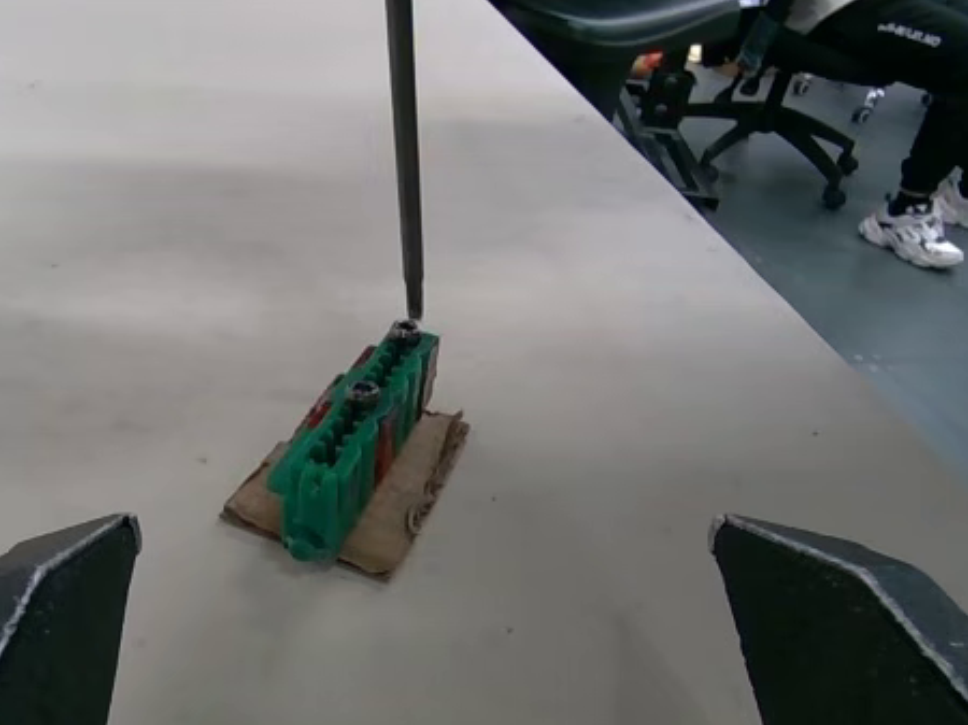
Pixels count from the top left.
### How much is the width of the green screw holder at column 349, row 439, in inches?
0.6 inches

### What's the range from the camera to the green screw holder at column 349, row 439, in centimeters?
12.0 centimeters

